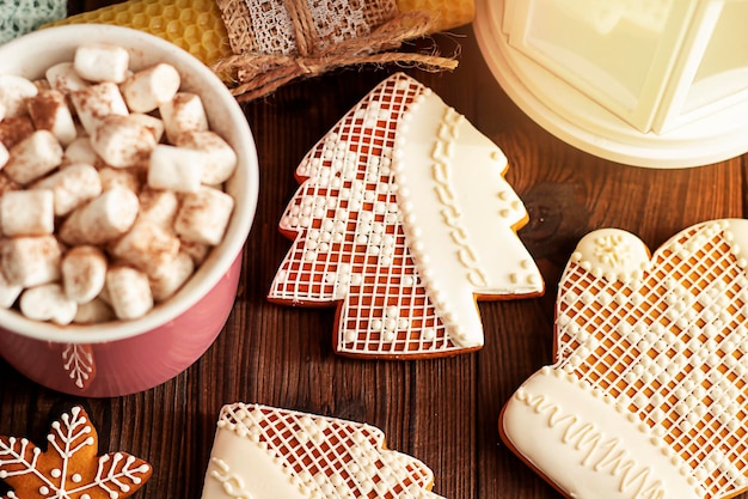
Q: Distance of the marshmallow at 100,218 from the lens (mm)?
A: 397 mm
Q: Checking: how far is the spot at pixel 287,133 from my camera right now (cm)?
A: 50.0 cm
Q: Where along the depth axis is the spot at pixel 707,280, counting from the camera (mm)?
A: 478 mm
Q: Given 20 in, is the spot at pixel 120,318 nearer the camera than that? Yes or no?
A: Yes
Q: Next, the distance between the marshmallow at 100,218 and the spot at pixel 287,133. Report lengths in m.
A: 0.115 m
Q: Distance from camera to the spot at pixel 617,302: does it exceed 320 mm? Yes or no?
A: Yes
